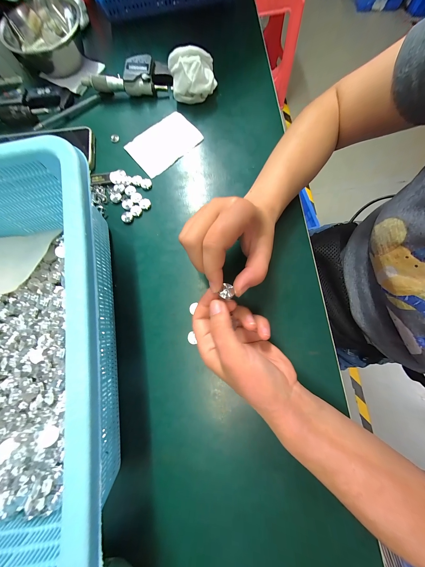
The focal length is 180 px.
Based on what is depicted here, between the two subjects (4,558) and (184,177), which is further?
(184,177)

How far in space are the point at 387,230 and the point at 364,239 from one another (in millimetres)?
92

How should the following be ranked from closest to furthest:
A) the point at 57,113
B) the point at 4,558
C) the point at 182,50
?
1. the point at 4,558
2. the point at 182,50
3. the point at 57,113

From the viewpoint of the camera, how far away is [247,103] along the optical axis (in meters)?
0.297

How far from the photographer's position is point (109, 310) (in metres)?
0.218

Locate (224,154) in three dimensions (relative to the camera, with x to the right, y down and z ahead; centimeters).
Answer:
(1.8, -19.4, 27.5)

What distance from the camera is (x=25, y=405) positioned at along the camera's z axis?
185 millimetres

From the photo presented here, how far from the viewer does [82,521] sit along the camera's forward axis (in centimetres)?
11.5

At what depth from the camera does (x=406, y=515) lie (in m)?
0.139

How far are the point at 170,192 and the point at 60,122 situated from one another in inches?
9.24

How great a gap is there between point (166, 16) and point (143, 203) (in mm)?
383

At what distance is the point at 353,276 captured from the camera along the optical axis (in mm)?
281

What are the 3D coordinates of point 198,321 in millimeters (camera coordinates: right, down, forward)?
(-14, 37, 178)

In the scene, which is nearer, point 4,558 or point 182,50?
point 4,558

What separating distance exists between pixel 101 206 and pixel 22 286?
0.144m

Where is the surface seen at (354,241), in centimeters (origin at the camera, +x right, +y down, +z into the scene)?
(22.8, -6.7, 29.2)

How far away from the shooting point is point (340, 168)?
512 mm

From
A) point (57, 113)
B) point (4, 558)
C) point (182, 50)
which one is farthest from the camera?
point (57, 113)

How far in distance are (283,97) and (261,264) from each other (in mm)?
2023

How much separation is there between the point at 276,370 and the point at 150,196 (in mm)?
272

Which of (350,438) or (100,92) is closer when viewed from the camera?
(350,438)

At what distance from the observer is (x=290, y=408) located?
0.459 feet

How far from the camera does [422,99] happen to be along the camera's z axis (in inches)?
6.42
